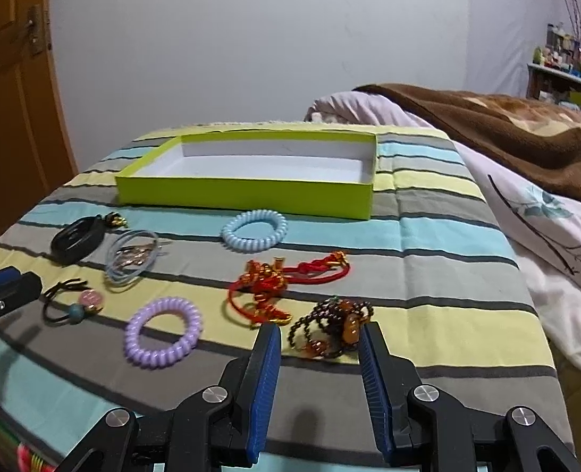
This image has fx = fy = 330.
estimated 3D distance, the surface at (167,362) to the surface at (166,185) ... 196 millimeters.
camera-to-surface at (395,181) distance ... 334 millimeters.
more distant of the surface at (167,362) / the surface at (158,106) ... The surface at (158,106).
camera-to-surface at (415,440) distance ... 62 millimeters.
